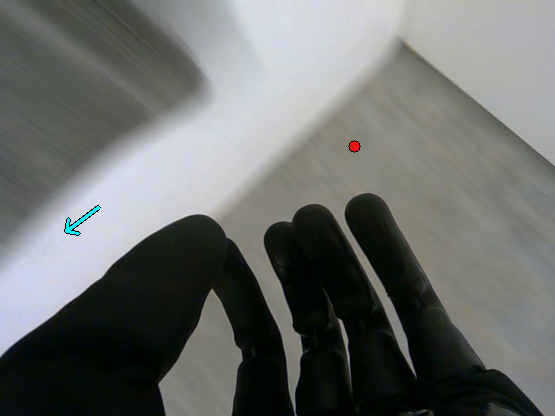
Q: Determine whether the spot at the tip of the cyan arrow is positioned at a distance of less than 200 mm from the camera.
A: Nope.
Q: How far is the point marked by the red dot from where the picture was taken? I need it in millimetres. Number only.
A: 640
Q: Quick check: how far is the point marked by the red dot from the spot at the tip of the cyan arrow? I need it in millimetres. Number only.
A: 487
